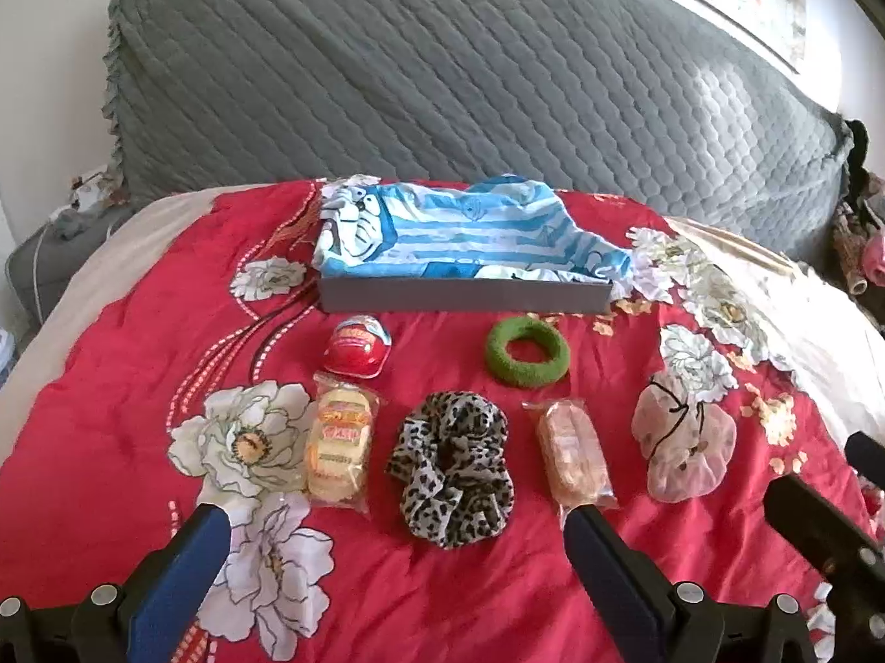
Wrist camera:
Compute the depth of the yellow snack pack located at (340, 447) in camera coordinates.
24.7 cm

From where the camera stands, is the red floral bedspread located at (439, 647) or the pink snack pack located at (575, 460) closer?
the red floral bedspread

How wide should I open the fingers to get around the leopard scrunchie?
7.0 cm

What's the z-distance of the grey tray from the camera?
37.2 cm

